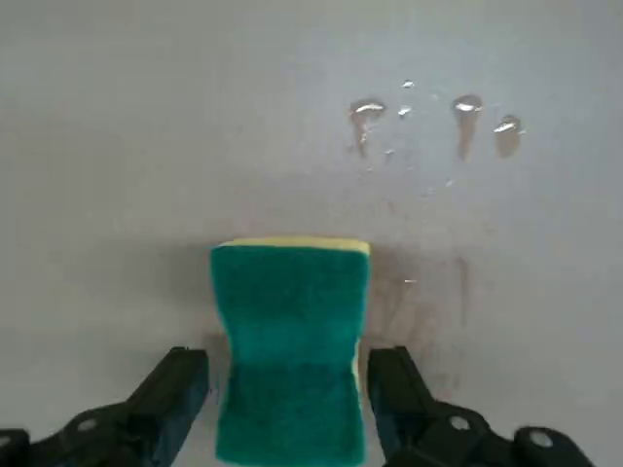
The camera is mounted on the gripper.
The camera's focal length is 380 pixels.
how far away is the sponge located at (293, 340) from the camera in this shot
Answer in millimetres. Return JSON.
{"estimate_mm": 157}
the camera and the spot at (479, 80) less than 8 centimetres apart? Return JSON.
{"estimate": false}
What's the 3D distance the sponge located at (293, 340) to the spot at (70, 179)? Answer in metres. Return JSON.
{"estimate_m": 0.141}
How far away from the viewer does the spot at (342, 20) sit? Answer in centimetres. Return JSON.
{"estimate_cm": 16.9}
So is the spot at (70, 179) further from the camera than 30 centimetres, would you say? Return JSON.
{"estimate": false}
